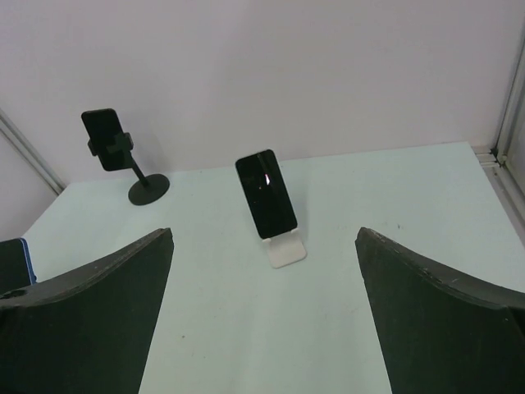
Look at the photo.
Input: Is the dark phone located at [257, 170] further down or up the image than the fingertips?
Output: up
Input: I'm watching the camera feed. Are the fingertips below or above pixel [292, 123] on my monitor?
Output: below
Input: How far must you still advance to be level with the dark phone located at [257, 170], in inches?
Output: 11.6 inches
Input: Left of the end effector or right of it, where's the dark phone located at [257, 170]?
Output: left
